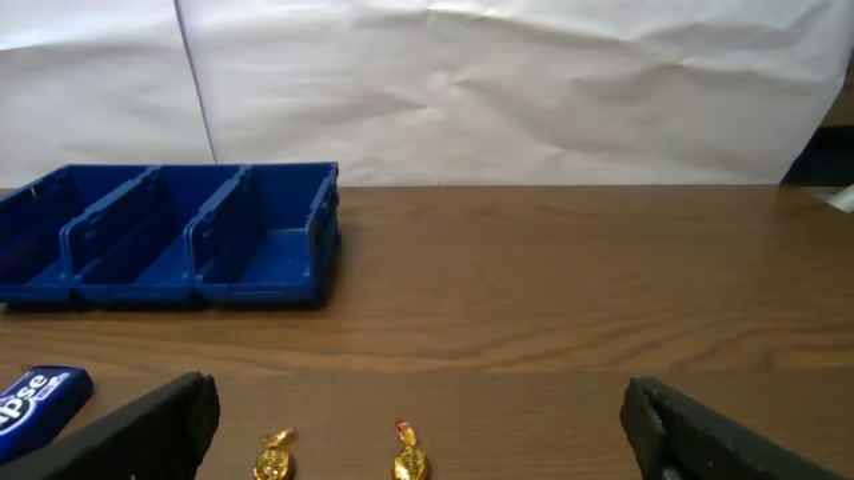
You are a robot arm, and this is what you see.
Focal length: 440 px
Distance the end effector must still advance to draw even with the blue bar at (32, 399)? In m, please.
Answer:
0.115
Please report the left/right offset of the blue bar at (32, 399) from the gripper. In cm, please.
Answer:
24.7 to the left
